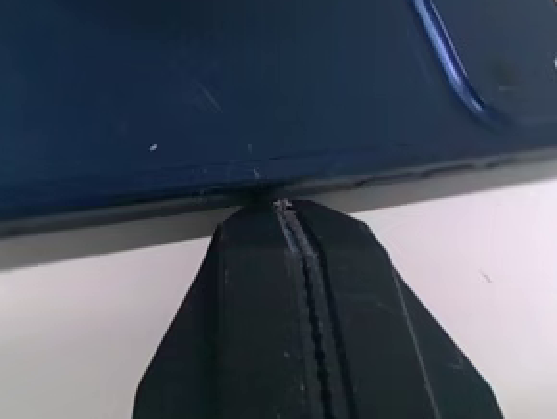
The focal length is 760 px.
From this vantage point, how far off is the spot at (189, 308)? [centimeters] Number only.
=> 7
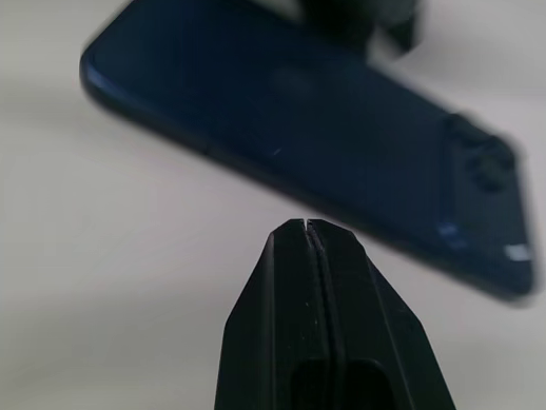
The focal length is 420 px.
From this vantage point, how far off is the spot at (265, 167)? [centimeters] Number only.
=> 11
